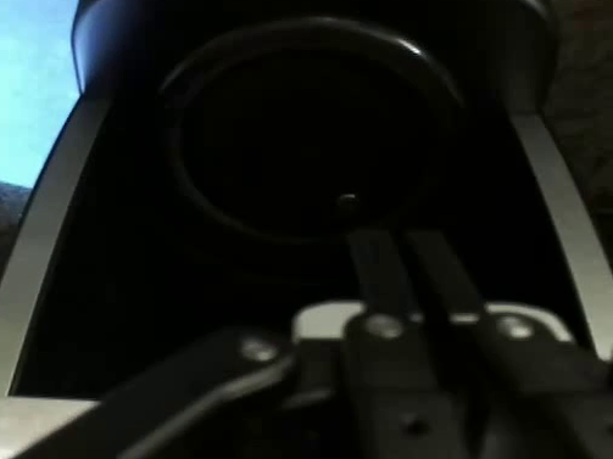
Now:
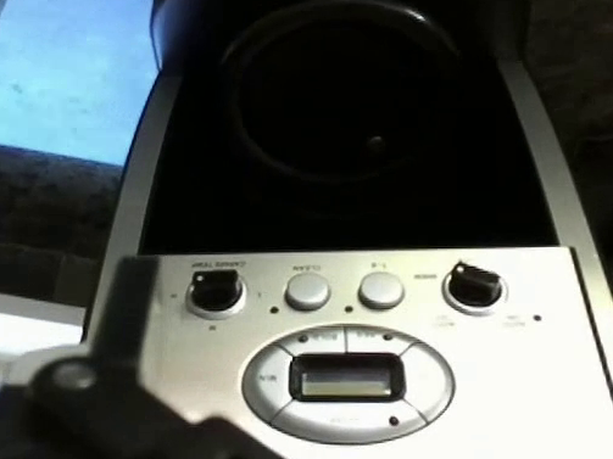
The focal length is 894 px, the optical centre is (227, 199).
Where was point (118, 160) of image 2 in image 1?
[30, 192]
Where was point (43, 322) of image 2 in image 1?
out of view
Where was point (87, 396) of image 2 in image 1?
on the gripper
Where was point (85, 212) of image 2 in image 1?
out of view
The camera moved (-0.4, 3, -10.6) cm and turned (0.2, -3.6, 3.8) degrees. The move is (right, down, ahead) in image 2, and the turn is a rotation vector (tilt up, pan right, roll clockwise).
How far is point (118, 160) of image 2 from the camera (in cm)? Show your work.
Same point in image 1: (30, 192)
Lens distortion: small
Corrected for the turn = (30, 192) rotated by (-0.2, 3.6, -3.8) degrees = (88, 206)
Disparity in y = 206 - 160 = 46 px
Pixels from centre = 206 - 199 = 7 px
Depth = (focal length * move down - pixels from centre * move ahead) / disparity = (894 * 3 - 7 * (-10.6)) / 46 = (2682 - (-74.2)) / 46 = 2756.2 / 46 = 59.9 cm
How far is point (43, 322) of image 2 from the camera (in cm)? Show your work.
Same point in image 1: out of view, so can't triangulate
Depth by eye ≈ 59.6 cm
